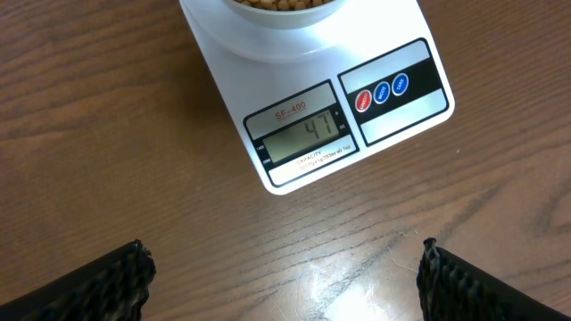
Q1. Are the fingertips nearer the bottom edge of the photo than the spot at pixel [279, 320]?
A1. no

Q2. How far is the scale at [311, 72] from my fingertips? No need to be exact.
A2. 6 inches

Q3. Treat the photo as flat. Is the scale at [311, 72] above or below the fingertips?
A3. above

